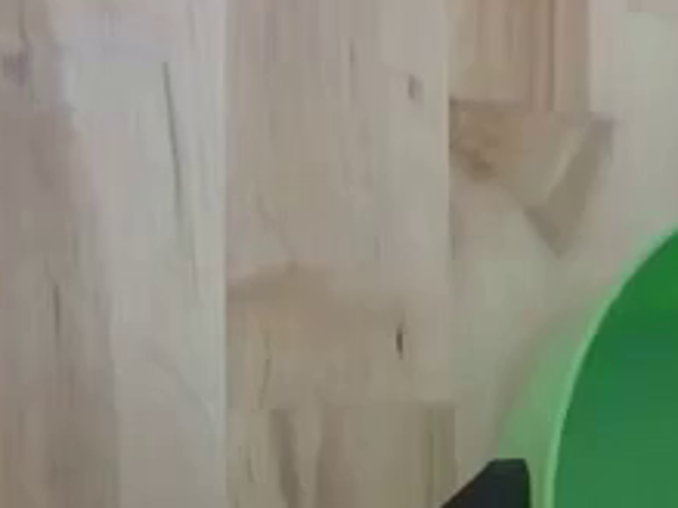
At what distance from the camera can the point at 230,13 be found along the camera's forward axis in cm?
22.0

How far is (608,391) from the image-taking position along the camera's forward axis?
20.2cm

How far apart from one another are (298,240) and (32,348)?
0.056m

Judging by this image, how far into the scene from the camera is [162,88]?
0.212 m

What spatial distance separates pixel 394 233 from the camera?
0.225 metres

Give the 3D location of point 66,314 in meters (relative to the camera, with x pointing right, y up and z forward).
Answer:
(-0.049, -0.012, 0.197)

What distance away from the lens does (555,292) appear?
0.754ft

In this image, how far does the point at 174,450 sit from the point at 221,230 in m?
0.045

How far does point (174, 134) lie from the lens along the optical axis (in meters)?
0.211

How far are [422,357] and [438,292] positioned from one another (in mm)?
15

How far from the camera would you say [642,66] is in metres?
0.240

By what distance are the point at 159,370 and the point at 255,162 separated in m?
0.047

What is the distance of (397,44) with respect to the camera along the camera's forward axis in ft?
0.767

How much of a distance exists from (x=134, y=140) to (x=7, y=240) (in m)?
0.031

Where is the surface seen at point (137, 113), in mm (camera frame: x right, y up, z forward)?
(-38, 27, 209)

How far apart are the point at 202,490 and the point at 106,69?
0.084 m

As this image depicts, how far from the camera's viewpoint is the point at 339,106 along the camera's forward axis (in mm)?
226

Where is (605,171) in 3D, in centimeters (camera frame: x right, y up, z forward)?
(6.4, 2.0, 23.6)
